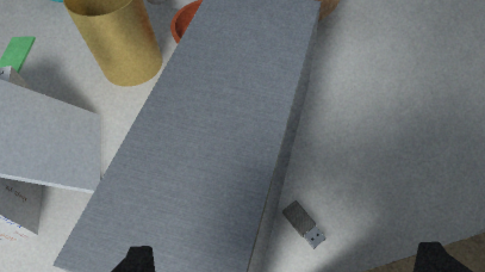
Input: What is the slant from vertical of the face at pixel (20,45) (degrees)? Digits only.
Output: 90
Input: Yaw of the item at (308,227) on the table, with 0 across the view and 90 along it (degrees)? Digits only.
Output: 55
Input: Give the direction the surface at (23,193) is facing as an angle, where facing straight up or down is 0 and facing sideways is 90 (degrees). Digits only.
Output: 90
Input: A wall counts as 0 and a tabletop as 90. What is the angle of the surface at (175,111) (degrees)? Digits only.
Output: 90
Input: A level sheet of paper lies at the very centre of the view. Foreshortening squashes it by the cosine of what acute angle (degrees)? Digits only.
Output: 32
